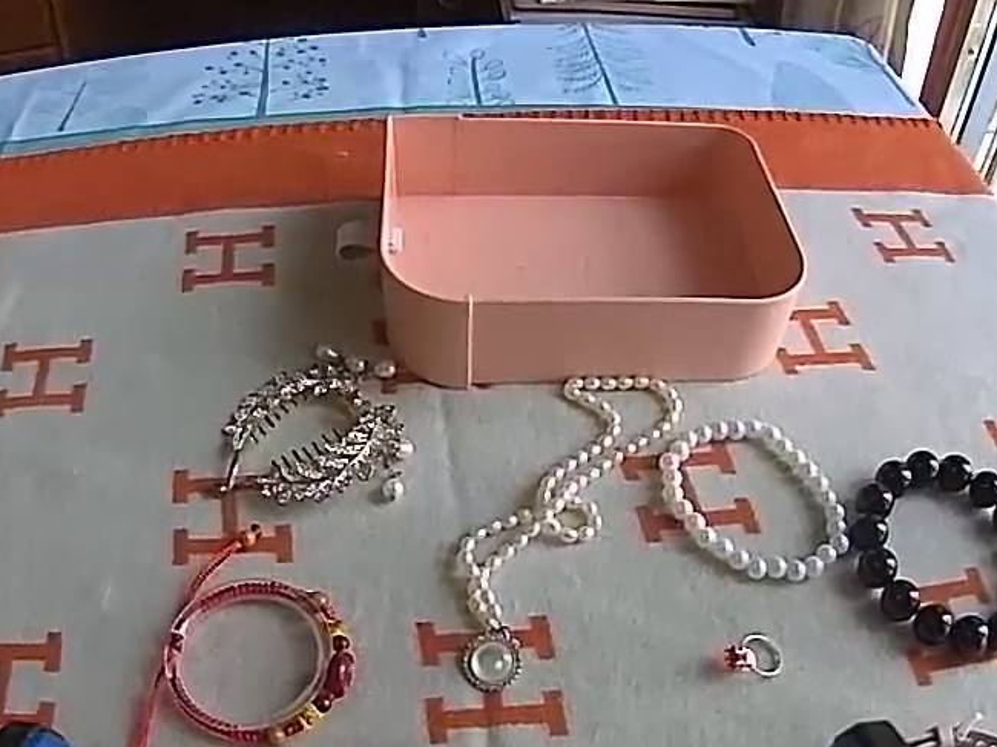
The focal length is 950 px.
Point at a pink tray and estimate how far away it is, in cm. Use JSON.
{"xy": [542, 247], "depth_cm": 44.3}
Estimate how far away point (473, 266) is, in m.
0.434
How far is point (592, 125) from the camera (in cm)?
43.6
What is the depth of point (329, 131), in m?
0.508
